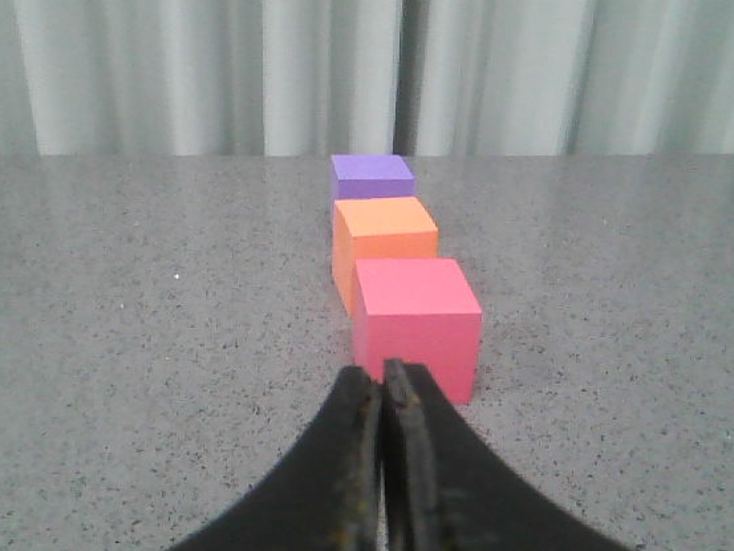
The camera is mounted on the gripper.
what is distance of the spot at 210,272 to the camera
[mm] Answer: 483 mm
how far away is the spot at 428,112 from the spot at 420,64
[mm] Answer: 53 mm
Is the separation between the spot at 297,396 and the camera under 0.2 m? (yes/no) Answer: no
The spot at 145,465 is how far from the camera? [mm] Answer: 314 mm
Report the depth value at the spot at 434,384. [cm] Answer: 11.0 cm
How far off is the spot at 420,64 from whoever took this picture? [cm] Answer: 72.1 cm
